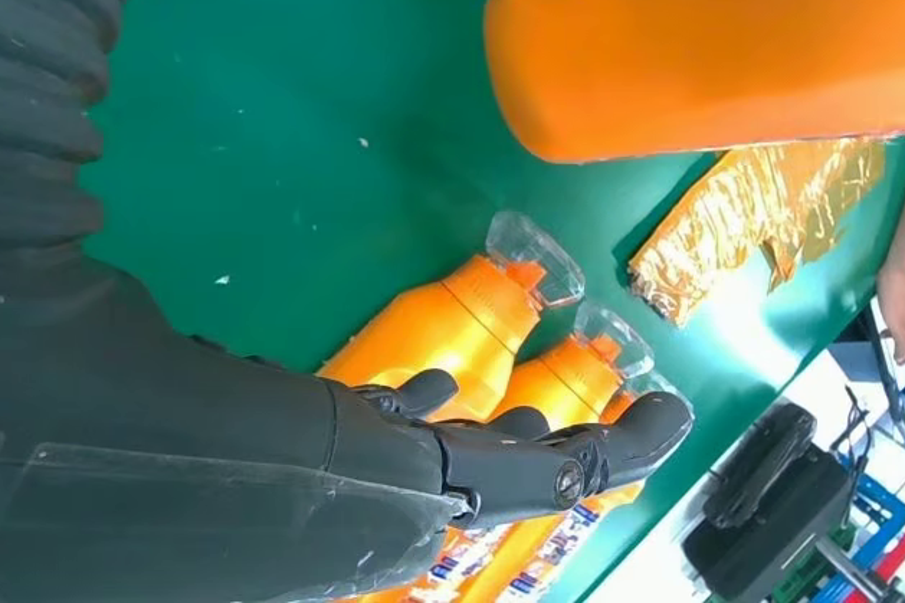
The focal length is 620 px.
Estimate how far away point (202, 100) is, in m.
0.23
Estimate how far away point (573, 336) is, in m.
0.43
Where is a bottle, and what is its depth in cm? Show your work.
Pixel: (455, 325)
Edge pixels: (418, 288), (506, 382)
Size in the image = √((506 − 418)² + (382 − 288)²) = 129 px
Physical size ≈ 6.9 cm
Depth = focal length × physical size ÷ size in the image = 620 × 6.9 ÷ 129 = 33.2 cm
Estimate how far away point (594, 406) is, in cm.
40.6
